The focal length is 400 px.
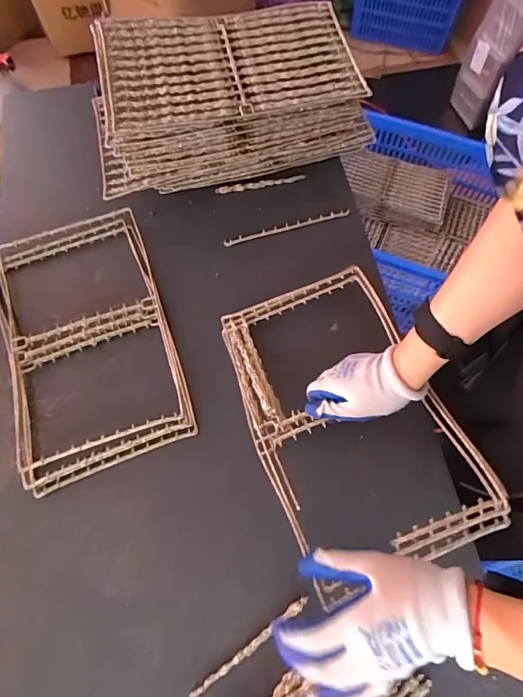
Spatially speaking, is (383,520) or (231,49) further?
(231,49)

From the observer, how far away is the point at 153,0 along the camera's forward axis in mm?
1305

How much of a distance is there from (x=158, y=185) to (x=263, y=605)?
0.609 meters

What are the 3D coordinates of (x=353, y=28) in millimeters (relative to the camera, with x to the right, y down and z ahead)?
(413, -1434, 1735)

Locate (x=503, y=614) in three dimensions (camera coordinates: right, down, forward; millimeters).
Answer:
(181, 198, 298)

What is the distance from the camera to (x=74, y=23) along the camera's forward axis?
1.560 metres

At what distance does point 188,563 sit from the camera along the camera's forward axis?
0.512m

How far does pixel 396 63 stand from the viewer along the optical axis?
175.0 centimetres

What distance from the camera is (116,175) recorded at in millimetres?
640

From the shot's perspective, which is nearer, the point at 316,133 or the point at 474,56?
the point at 316,133

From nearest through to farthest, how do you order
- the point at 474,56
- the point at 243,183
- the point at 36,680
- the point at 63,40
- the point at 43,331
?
the point at 36,680
the point at 43,331
the point at 243,183
the point at 474,56
the point at 63,40

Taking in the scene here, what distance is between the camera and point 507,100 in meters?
0.213

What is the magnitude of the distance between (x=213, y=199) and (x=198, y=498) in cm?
47.1

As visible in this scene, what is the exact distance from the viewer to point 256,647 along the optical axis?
0.466 m

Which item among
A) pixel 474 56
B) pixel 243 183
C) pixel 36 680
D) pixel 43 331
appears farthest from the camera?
pixel 474 56

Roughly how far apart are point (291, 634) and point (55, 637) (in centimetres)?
30.2

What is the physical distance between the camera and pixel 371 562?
1.122 ft

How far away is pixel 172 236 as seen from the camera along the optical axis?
2.236 feet

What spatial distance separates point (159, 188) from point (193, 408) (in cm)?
36.4

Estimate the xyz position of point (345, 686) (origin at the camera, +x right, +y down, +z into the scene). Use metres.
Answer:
(0.070, 0.277, 0.337)

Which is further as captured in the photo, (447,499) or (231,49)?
(231,49)

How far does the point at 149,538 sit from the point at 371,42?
213.4cm

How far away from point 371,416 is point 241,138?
1.443 feet
